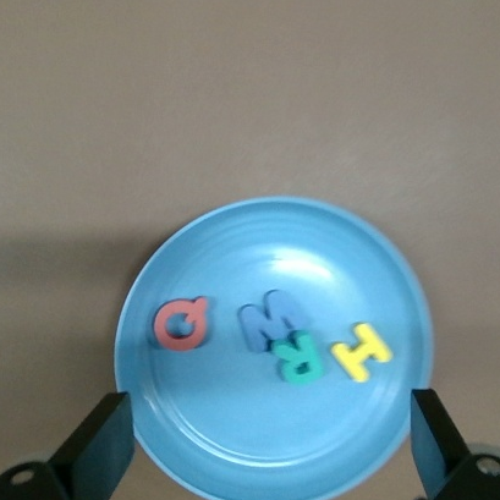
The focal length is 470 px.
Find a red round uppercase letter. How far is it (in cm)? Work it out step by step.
Position in the image: (193, 308)
Edges: (154, 323), (205, 323)
Span in the image = 205 − 154 = 51 px
Real span ≈ 3.2 cm
Distance from the camera = focal length × real span ÷ span in the image = 470 × 3.2 ÷ 51 = 29.5 cm
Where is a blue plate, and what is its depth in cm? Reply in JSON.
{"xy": [253, 439], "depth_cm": 31.3}
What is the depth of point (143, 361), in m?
0.297
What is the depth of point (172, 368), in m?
0.305
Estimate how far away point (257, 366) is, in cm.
31.5
